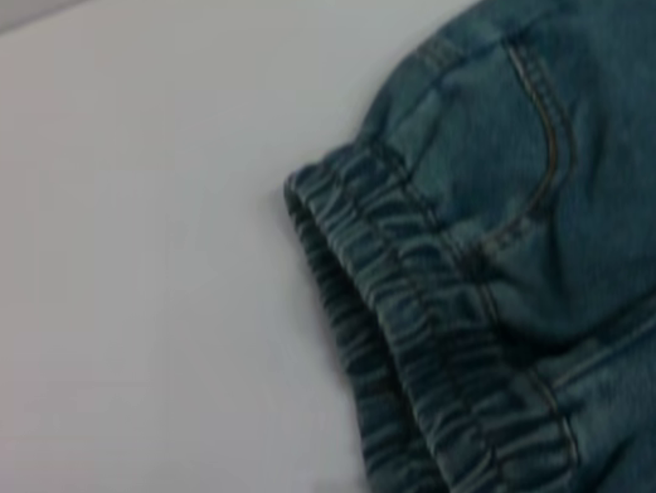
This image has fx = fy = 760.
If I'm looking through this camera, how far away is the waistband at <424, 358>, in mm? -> 276mm
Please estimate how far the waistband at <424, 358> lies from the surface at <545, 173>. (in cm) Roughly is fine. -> 10cm
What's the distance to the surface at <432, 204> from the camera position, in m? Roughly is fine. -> 0.31m
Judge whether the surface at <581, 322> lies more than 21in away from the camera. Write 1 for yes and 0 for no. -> 0
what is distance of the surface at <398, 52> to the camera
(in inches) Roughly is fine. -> 14in
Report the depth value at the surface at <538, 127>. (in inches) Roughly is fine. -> 13in
